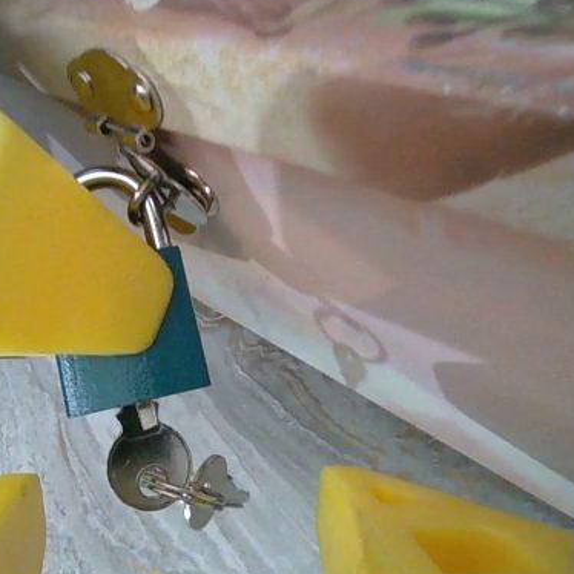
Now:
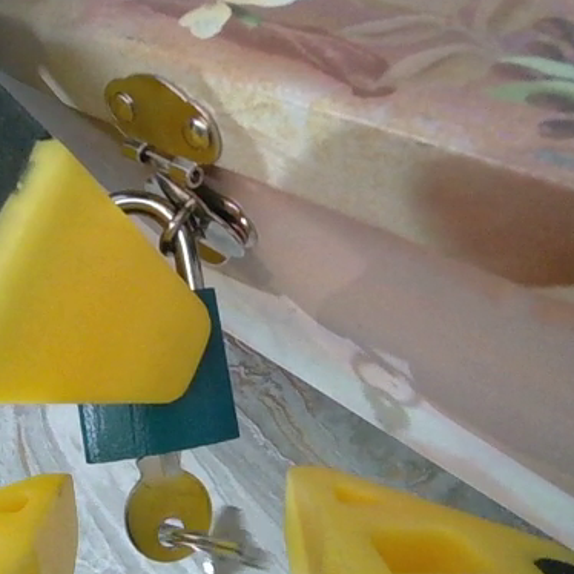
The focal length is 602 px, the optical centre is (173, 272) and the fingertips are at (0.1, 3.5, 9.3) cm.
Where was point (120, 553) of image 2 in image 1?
[155, 533]
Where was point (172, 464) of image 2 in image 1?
[150, 416]
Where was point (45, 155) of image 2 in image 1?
out of view
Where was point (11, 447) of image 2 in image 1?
[53, 442]
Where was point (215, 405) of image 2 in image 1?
[185, 355]
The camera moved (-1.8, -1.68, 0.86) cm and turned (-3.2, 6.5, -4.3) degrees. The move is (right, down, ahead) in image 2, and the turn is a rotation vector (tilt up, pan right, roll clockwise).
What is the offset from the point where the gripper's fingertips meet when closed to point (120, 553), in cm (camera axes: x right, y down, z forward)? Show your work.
In image 1: (155, 533)
Lens distortion: small
Without the rotation = (155, 533) rotated by (3.2, -6.5, 4.3) degrees = (69, 492)
Shift in y = 492 − 553 = -61 px
Pixels from centre = 492 − 272 = 220 px
Depth = (focal length × move down − pixels from centre × move ahead) / shift = (602 × (-1.68) − 220 × 0.86) / (-61) = (-1011.36 − 189.2) / (-61) = -1200.56 / (-61) = 19.7 cm
Right of the camera = (x − centre x) × depth / focal length = (120 − 173) × 19.7 / 602 = -1.7 cm
Down from the camera = (y − centre y) × depth / focal length = (553 − 272) × 19.7 / 602 = 9.2 cm
From the fingertips = (right, down, depth) − fingertips = (-1.7, 9.2, 19.7) − (0.1, 3.5, 9.3) = (-1.8, 5.7, 10.4) cm
Between the fingers? no
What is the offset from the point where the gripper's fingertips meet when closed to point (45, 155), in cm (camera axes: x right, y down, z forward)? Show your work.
In image 1: out of view, so can't triangulate
Estimated depth ≈ 7.4 cm
Right of the camera = (x − centre x) × depth / focal length = (45 − 173) × 7.4 / 602 = -1.6 cm
Down from the camera = (y − centre y) × depth / focal length = (155 − 272) × 7.4 / 602 = -1.4 cm
From the fingertips = (right, down, depth) − fingertips = (-1.6, -1.4, 7.4) − (0.1, 3.5, 9.3) = (-1.7, -4.9, -1.9) cm
Between the fingers? no
